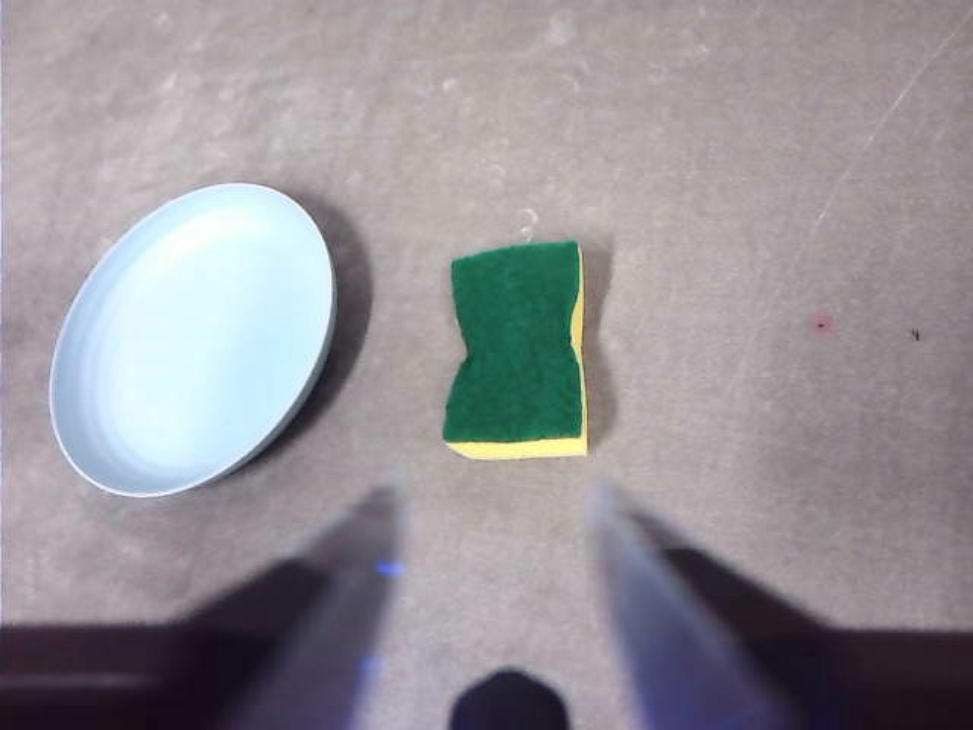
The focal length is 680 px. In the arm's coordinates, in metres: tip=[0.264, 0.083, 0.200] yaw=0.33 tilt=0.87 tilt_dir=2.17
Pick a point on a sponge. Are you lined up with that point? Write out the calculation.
Sponge: pixel (517, 350)
Where the gripper would land, going straight down: (628, 609)
Gap right in the image ≈ -0.038 m
Gap up in the image ≈ 0.111 m
Image right, in the arm's axes = (cos(yaw), sin(yaw)) = (cos(0.33), sin(0.33)) = (0.946, 0.324)
Image up, in the arm's axes = (-sin(yaw), cos(yaw)) = (-0.324, 0.946)
Move = gap right · image right + gap up · image up = -0.038 · (0.946, 0.324) + 0.111 · (-0.324, 0.946) = (-0.072, 0.093) m
New position = tip + move = (0.264, 0.083) + (-0.072, 0.093) = (0.192, 0.176) m
Distance to move = √((-0.072)² + 0.093²) = 0.118 m
Lined up (within 0.02 m)? 0.118 ≥ 0.02, so no
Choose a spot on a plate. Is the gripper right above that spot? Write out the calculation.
Plate: pixel (195, 338)
Where the gripper would land, going straight down: (628, 609)
Gap right in the image ≈ -0.256 m
Gap up in the image ≈ 0.167 m
Image right, in the arm's axes = (cos(yaw), sin(yaw)) = (cos(0.33), sin(0.33)) = (0.946, 0.324)
Image up, in the arm's axes = (-sin(yaw), cos(yaw)) = (-0.324, 0.946)
Move = gap right · image right + gap up · image up = -0.256 · (0.946, 0.324) + 0.167 · (-0.324, 0.946) = (-0.296, 0.075) m
New position = tip + move = (0.264, 0.083) + (-0.296, 0.075) = (-0.032, 0.158) m
Distance to move = √((-0.296)² + 0.075²) = 0.305 m
Lined up (within 0.02 m)? 0.305 ≥ 0.02, so no
